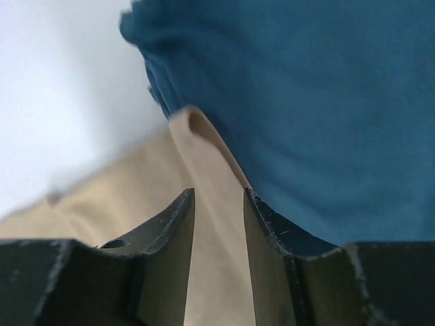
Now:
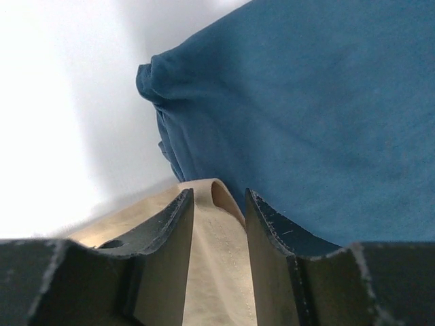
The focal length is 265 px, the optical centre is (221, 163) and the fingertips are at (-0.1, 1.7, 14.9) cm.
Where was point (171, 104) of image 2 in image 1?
[154, 46]
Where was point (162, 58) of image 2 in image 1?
[142, 3]
